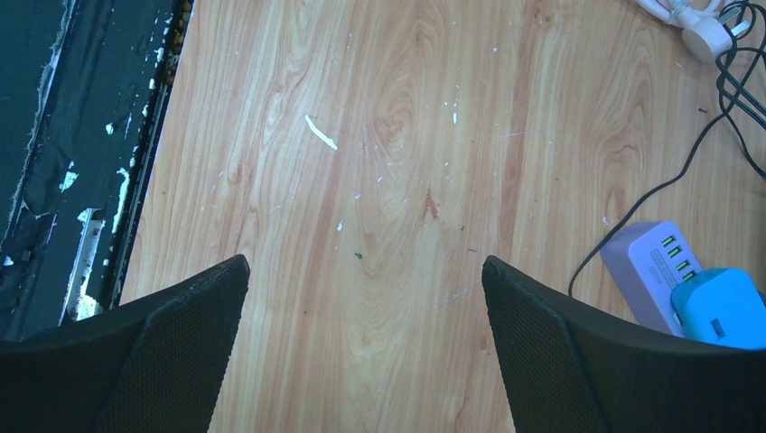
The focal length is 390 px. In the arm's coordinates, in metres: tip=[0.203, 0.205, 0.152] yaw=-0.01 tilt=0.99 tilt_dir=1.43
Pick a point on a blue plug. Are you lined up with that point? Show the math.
Blue plug: at (721, 305)
Where the gripper would land, going straight down: (334, 261)
Error right in the image ≈ 0.270 m
Error up in the image ≈ -0.031 m
Image right, in the arm's axes = (cos(yaw), sin(yaw)) = (cos(-0.01), sin(-0.01)) = (1.000, -0.010)
Image up, in the arm's axes = (-sin(yaw), cos(yaw)) = (0.010, 1.000)
Move = error right × image right + error up × image up = 0.270 × (1.000, -0.010) + (-0.031) × (0.010, 1.000) = (0.270, -0.034) m
New position = tip + move = (0.203, 0.205) + (0.270, -0.034) = (0.473, 0.171) m
Length of the move = √(0.270² + (-0.034)²) = 0.272 m
Lined up (within 0.02 m)? 0.272 ≥ 0.02, so no
